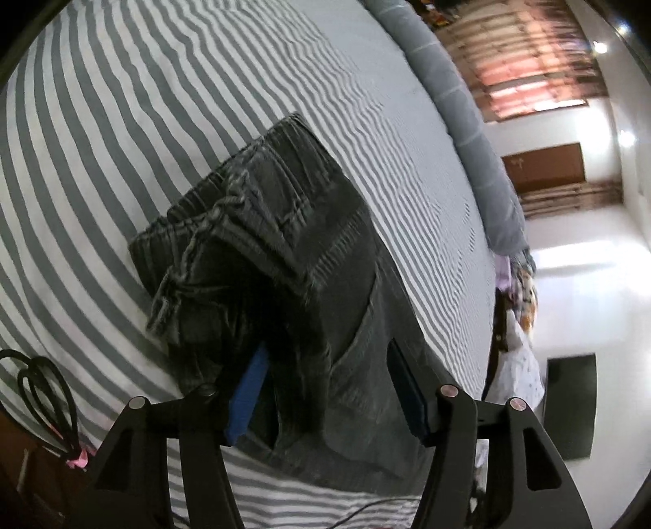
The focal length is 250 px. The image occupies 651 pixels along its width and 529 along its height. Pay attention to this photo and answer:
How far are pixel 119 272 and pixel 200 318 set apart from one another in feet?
0.173

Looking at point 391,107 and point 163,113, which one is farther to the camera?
point 391,107

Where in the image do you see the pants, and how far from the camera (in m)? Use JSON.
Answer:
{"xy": [260, 252], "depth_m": 0.096}

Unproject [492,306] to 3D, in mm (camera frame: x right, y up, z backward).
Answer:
(772, -148, -976)

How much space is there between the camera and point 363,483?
8.66 inches

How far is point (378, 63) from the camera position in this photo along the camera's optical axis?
1.187ft

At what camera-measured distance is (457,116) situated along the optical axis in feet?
2.202

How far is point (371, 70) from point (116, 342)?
500 mm

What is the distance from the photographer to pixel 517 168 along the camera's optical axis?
2484 millimetres

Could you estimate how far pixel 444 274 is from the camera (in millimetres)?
416

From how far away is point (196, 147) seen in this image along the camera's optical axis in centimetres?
12.7

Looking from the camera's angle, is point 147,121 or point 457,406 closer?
point 457,406

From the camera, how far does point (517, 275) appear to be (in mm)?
1883

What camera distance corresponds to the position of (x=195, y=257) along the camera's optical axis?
9.2cm

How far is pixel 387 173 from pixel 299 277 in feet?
0.832

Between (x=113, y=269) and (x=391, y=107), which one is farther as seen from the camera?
(x=391, y=107)

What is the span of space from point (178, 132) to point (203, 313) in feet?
0.374

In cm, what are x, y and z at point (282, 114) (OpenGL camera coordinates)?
(-3.8, 13.5, -17.9)

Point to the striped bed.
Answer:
(101, 121)
